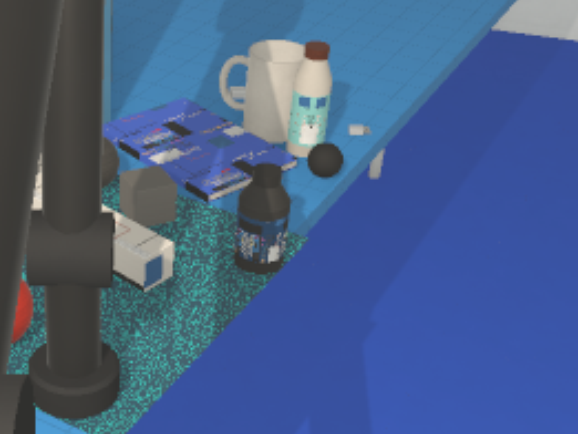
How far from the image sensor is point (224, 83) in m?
1.341

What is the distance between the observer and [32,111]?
14.79 inches

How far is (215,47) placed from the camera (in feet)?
5.208

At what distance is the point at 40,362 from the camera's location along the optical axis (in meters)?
0.860

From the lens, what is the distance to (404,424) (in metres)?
1.904

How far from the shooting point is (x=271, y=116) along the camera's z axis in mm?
1313

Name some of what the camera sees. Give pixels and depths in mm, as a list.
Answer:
- cube [147, 195]: 1106 mm
- bottle [262, 222]: 1039 mm
- mug [266, 87]: 1295 mm

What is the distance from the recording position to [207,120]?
4.414ft
